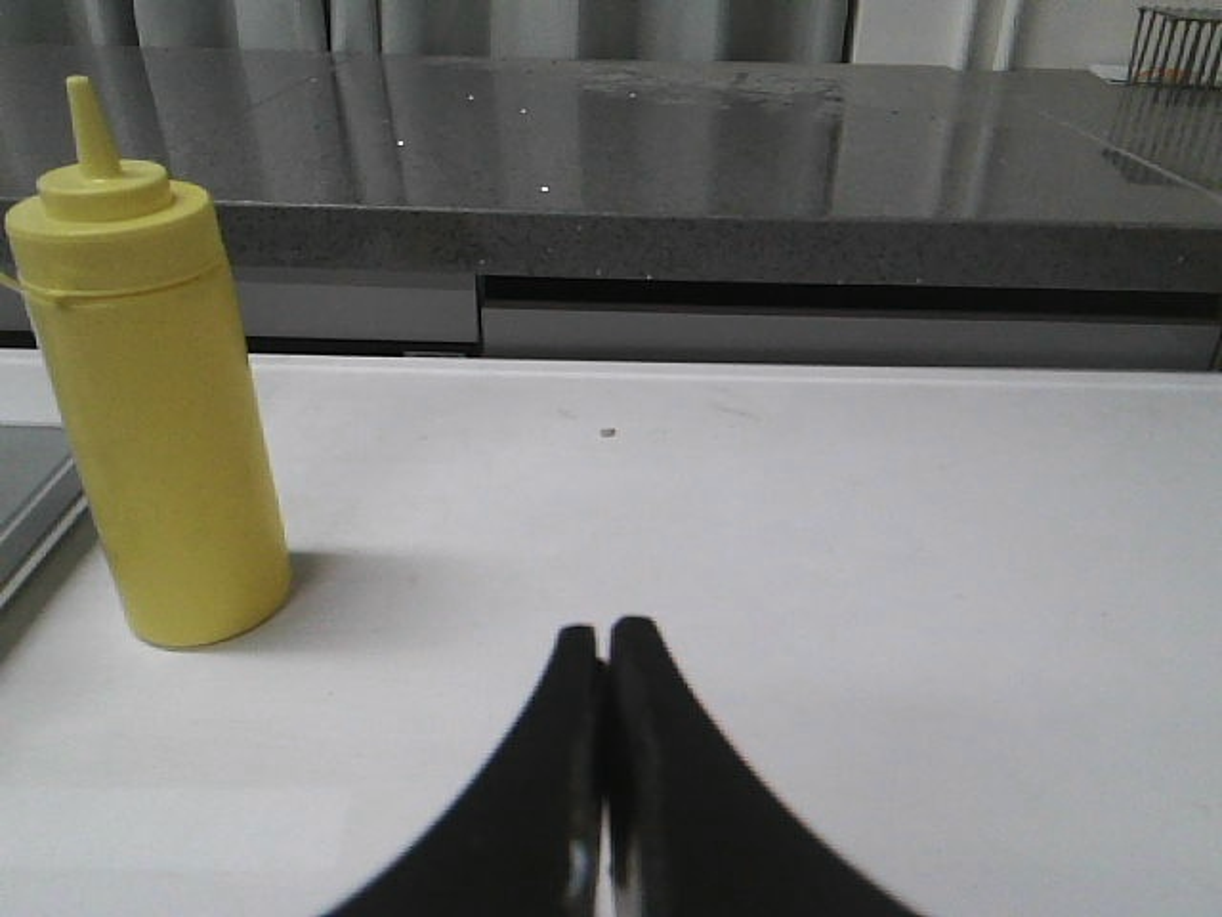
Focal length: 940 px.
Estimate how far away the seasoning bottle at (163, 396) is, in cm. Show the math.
Physical size ≈ 17.5 cm
Edge pixels: (76, 162), (251, 629)
Apparent size = √((251 - 76)² + (629 - 162)²) = 499 px
Depth = focal length · physical size / apparent size = 940 · 17.5 / 499 = 33.0 cm
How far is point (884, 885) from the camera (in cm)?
27.3
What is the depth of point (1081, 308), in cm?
58.6
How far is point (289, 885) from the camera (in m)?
0.271
